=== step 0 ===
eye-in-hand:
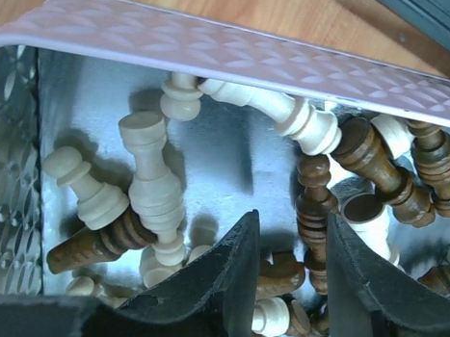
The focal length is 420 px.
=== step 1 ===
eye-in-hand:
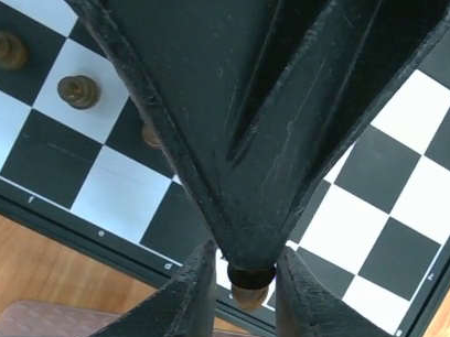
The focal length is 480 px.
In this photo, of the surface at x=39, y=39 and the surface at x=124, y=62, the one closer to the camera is the surface at x=124, y=62.
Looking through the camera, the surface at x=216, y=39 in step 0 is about eleven centimetres away.
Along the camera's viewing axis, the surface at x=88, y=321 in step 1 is twenty-four centimetres out.
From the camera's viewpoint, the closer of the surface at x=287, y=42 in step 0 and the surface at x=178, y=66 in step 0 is the surface at x=178, y=66 in step 0.
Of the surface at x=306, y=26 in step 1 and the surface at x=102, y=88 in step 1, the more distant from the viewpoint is the surface at x=102, y=88 in step 1.
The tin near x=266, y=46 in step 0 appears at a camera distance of twelve centimetres.
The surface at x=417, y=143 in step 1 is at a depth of twenty-four centimetres.
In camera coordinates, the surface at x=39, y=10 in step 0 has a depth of ten centimetres.
